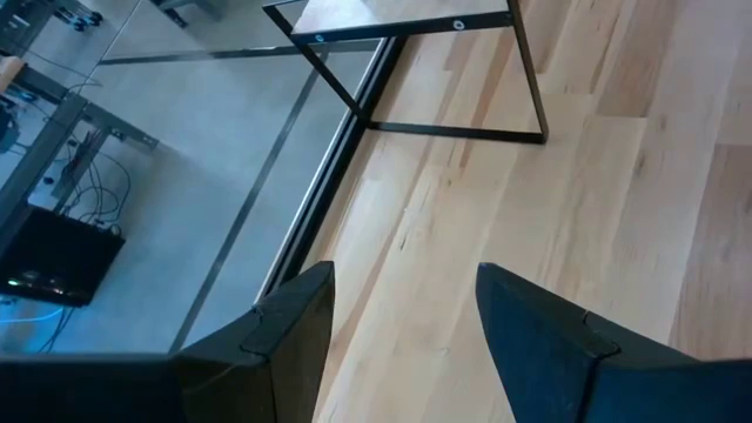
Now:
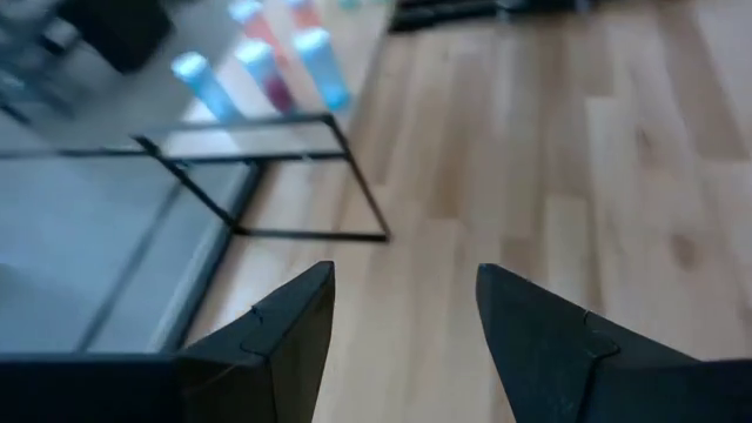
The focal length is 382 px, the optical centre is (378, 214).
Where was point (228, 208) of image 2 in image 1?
[361, 99]
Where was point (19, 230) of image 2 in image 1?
[187, 125]
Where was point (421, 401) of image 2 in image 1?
hidden
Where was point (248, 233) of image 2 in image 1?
[380, 127]
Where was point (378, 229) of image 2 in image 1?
[534, 127]
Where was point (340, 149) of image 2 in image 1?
[506, 10]
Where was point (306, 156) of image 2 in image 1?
[457, 22]
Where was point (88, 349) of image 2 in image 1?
[241, 228]
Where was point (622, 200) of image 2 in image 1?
out of view
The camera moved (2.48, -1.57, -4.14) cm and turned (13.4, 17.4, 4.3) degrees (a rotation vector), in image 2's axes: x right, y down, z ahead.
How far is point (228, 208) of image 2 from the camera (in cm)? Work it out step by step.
Same point in image 1: (361, 99)
Lens distortion: small
Without the rotation = (361, 99) rotated by (-13.4, -17.4, -4.3) degrees = (237, 194)
Parallax in y = 194 − 208 = -14 px
Pixels from centre = 194 − 214 = -20 px
Depth = (focal length × move down − pixels from centre × move ahead) ÷ parallax = (382 × (-1.57) − (-20) × (-4.14)) ÷ (-14) = (-599.74 − 82.8) ÷ (-14) = -682.54 ÷ (-14) = 48.8 cm
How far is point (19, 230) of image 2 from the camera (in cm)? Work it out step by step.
Same point in image 1: (187, 125)
Lens distortion: small
Without the rotation = (187, 125) rotated by (-13.4, -17.4, -4.3) degrees = (13, 229)
Parallax in x = 13 − 19 = -6 px, too small to triangulate
Depth by eye ≈ 217.0 cm
